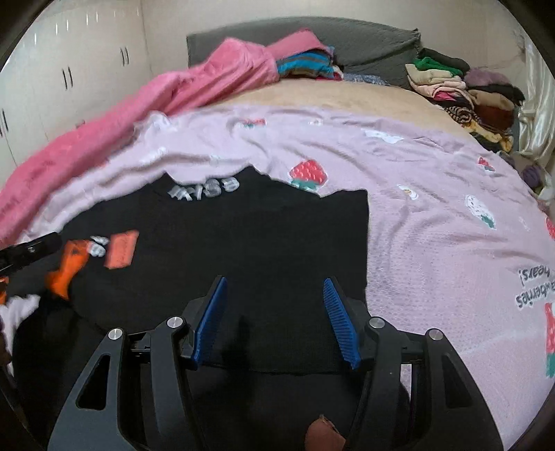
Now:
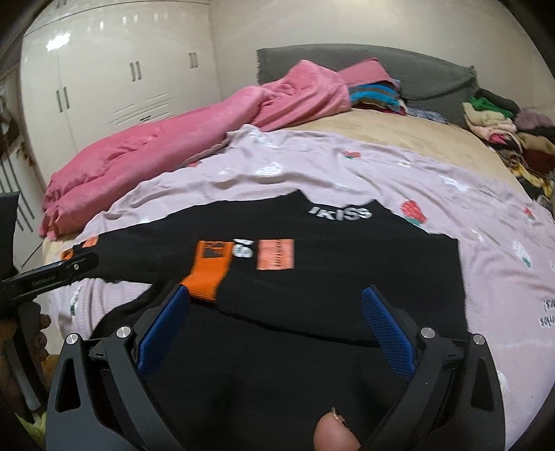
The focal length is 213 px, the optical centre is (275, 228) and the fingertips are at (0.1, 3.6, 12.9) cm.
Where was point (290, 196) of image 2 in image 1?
[159, 181]
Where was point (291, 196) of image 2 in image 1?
[161, 180]
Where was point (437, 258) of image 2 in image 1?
[324, 228]
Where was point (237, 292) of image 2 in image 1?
[88, 294]
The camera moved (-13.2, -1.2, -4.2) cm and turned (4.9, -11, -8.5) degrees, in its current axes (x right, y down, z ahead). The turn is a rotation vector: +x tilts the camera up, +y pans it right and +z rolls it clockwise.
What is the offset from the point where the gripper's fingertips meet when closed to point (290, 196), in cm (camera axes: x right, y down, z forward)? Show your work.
Same point in image 1: (159, 181)
Lens distortion: too large to triangulate
Estimated depth ≈ 34.0 cm
Right of the camera = (x − centre x) × depth / focal length = (290 − 275) × 34.0 / 213 = 2.4 cm
Down from the camera = (y − centre y) × depth / focal length = (196 − 228) × 34.0 / 213 = -5.1 cm
Offset = (right, down, depth) − fingertips = (2.4, -5.1, 34.0) − (0.1, 3.6, 12.9) = (2.3, -8.7, 21.1) cm
Between the fingers? no
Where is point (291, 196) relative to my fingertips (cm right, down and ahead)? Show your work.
Same point in image 1: (161, 180)
Lens distortion: too large to triangulate
Estimated depth ≈ 34.1 cm
Right of the camera = (x − centre x) × depth / focal length = (291 − 275) × 34.1 / 213 = 2.6 cm
Down from the camera = (y − centre y) × depth / focal length = (196 − 228) × 34.1 / 213 = -5.1 cm
Offset = (right, down, depth) − fingertips = (2.6, -5.1, 34.1) − (0.1, 3.6, 12.9) = (2.5, -8.7, 21.2) cm
Between the fingers? no
